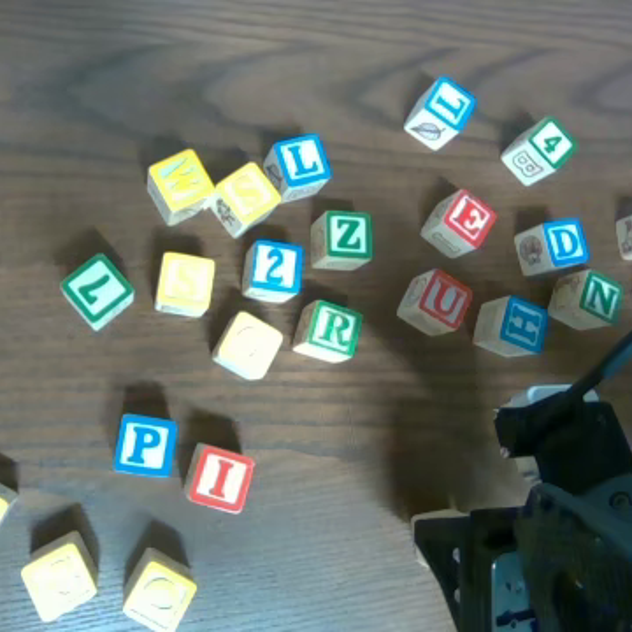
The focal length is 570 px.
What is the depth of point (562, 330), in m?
0.406
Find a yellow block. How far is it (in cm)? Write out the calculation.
Pixel: (57, 576)
Edge pixels: (30, 592), (91, 562)
Size in pixels = sqrt((91 - 30)^2 + (592 - 562)^2) = 68 px
Real size ≈ 3.3 cm
Depth = focal length * real size / size in pixels = 570 * 3.3 / 68 = 27.7 cm
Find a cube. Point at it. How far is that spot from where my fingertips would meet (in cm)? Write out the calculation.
Where the fingertips would meet: at (233, 518), depth ≈ 9.5 cm
Cube: at (343, 227), depth ≈ 35.2 cm
Forward = object depth - fingertip depth = 35.2 - 9.5 = 25.7 cm
Right of the fingertips ≈ 6.5 cm
Down from the fingertips ≈ -8.9 cm
Distance = sqrt(forward^2 + right^2 + down^2) = sqrt(25.7^2 + 6.5^2 + (-8.9)^2) = 28.0 cm
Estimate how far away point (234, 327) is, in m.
0.329
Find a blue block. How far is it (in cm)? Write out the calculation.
Pixel: (148, 432)
Edge pixels: (141, 474), (150, 418)
Size in pixels = sqrt((150 - 141)^2 + (474 - 418)^2) = 57 px
Real size ≈ 3.0 cm
Depth = focal length * real size / size in pixels = 570 * 3.0 / 57 = 30.0 cm
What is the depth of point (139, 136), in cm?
36.8
